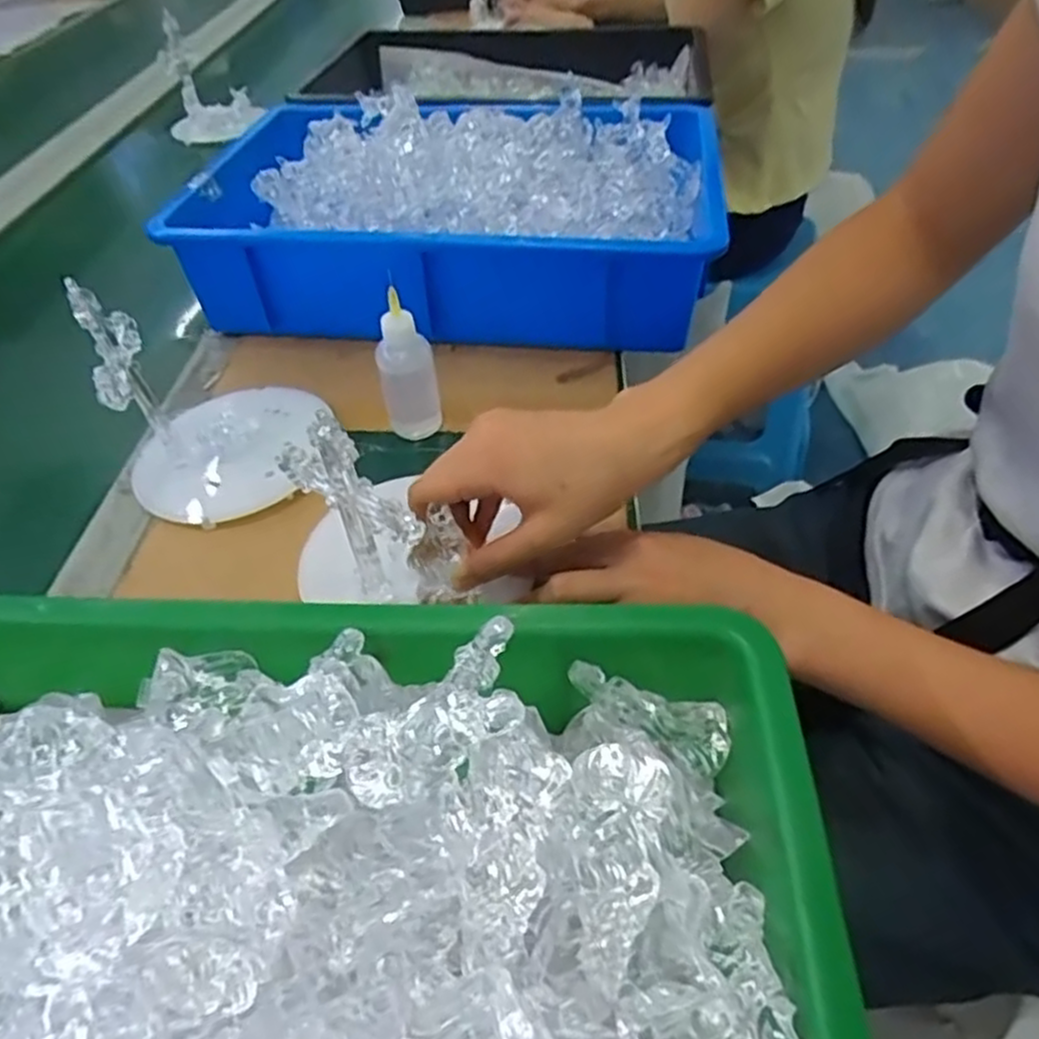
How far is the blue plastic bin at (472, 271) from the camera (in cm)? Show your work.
Edges: (145, 225), (726, 225)
Actual size ~ 48.0 cm
Size in pixels = 726 - 145 = 581 px
Focal length ~ 730 px
Depth = focal length * actual size / size in pixels = 730 * 48.0 / 581 = 60.3 cm
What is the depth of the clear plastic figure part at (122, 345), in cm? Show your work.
Edges: (65, 277), (164, 429)
Actual size ~ 10.5 cm
Size in pixels = sqrt((164 - 65)**2 + (429 - 277)**2) = 181 px
Depth = focal length * actual size / size in pixels = 730 * 10.5 / 181 = 42.3 cm
